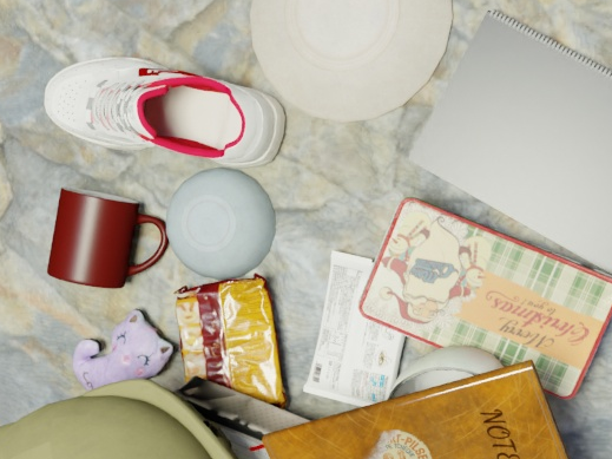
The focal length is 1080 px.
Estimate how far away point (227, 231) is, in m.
0.99
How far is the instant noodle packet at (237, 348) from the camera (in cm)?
101.8
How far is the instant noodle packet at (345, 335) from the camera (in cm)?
99.0
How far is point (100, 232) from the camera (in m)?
0.99
